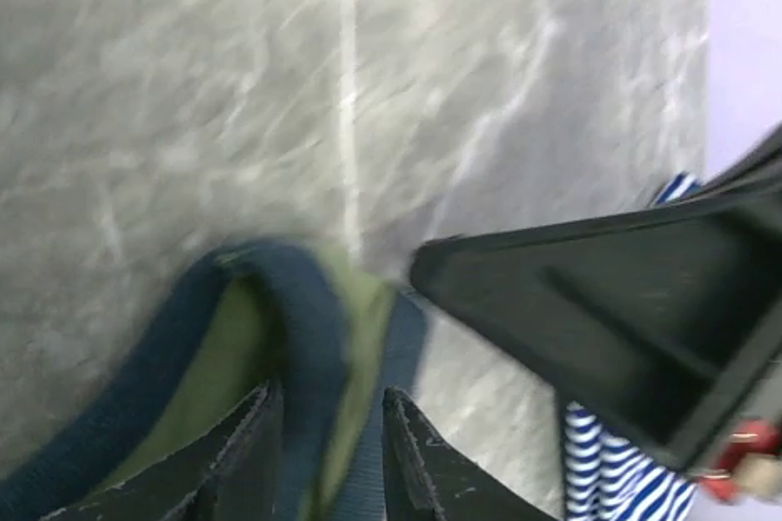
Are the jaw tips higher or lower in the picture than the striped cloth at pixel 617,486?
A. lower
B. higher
B.
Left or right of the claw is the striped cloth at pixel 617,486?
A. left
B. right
B.
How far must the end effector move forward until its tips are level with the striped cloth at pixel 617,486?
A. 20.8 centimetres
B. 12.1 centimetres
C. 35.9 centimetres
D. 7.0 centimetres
D.
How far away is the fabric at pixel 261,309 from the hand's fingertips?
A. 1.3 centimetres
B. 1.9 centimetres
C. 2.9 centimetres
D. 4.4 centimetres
C.
